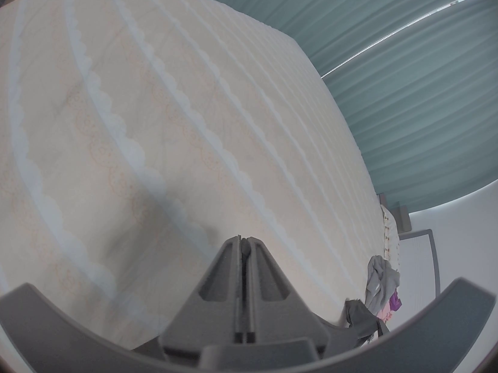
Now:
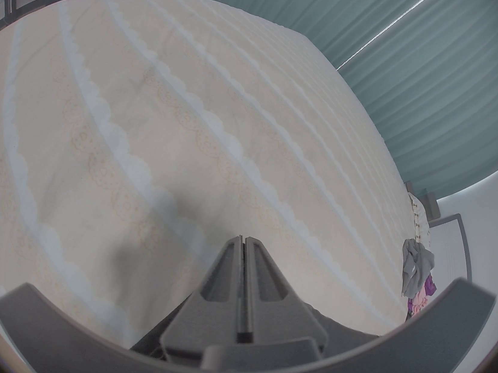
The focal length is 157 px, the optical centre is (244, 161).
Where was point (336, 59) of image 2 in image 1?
[323, 67]
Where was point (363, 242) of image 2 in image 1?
[320, 272]
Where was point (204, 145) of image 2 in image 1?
[122, 181]
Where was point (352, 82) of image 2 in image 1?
[336, 91]
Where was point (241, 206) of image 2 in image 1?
[160, 252]
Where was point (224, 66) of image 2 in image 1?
[173, 73]
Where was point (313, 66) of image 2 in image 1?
[295, 73]
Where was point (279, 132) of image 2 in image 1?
[227, 157]
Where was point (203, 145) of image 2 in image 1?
[120, 181]
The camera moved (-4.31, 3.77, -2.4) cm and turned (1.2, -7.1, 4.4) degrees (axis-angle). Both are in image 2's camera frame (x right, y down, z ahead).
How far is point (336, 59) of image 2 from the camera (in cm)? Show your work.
Same point in image 1: (323, 67)
Lens distortion: too large to triangulate
Depth ~ 105.3 cm
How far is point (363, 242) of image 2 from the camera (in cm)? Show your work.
Same point in image 1: (320, 272)
Lens distortion: too large to triangulate
Depth ~ 21.8 cm
